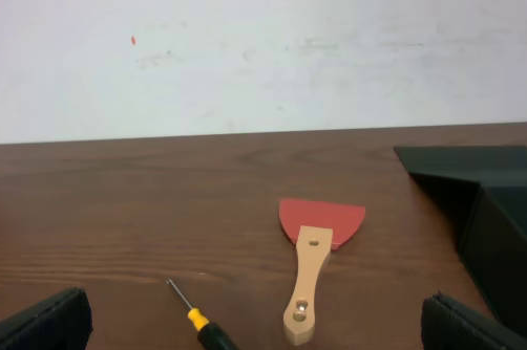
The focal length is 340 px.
Measured at the fingertips, my distance to the orange-bladed scraper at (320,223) is 27.6 centimetres.
Measured left/right from the fingertips, the screwdriver sits 3.1 centimetres left.
The screwdriver sits 25.0 centimetres from the camera.
